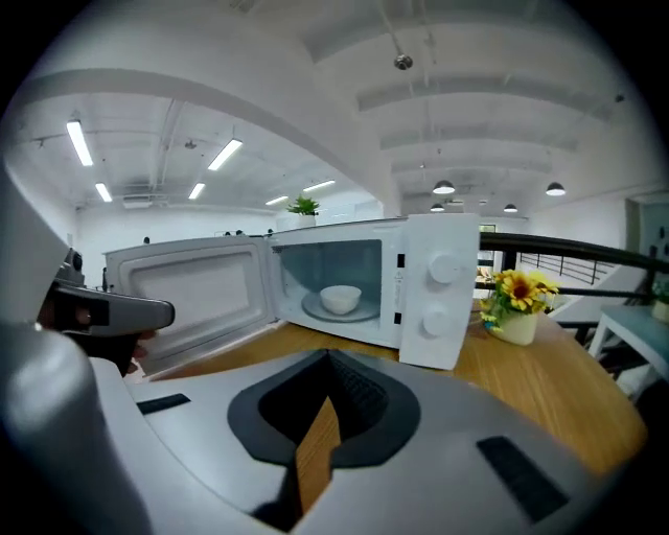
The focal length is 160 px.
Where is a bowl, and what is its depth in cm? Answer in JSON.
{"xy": [340, 298], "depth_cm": 35.5}
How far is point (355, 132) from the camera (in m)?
2.060
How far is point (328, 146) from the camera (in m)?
1.601
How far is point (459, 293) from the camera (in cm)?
17.7
